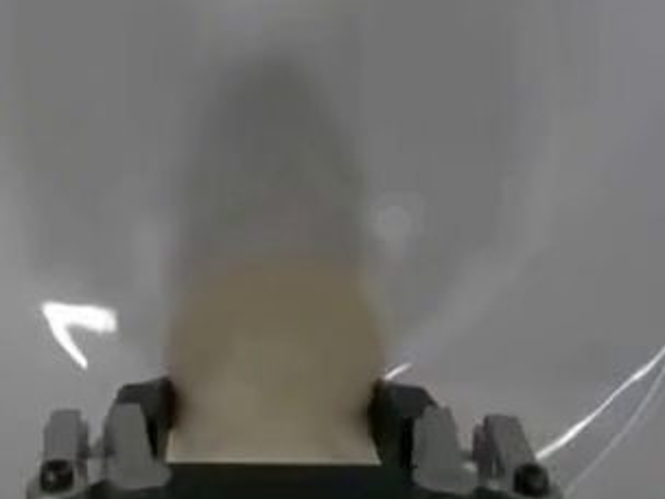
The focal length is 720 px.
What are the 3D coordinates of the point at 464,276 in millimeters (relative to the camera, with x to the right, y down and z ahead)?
(45, 9, 258)

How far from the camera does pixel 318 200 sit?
0.798ft

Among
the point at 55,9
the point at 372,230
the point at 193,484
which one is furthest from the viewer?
the point at 372,230

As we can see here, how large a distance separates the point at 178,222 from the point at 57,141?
4.7cm

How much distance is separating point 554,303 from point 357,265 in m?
0.072

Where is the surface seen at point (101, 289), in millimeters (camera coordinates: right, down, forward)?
(-78, 14, 236)

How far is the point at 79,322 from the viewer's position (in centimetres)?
24.3

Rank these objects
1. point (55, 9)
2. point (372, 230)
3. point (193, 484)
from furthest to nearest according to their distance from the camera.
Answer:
point (372, 230)
point (55, 9)
point (193, 484)

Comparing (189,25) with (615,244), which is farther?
(615,244)

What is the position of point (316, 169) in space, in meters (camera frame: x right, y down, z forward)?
(-0.006, -0.027, 0.241)

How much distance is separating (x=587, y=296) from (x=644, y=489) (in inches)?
2.99

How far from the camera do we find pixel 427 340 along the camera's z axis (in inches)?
10.37

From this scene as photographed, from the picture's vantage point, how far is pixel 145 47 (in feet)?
0.731

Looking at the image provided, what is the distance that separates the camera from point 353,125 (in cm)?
24.1

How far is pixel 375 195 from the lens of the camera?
0.247 m

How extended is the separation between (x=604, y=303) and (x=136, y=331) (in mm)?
167

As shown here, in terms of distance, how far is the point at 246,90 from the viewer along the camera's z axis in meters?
0.232

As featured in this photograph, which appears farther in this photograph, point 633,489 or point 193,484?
point 633,489

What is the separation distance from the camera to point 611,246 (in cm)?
26.5

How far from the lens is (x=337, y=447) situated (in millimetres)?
218

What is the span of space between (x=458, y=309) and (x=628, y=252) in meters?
0.063
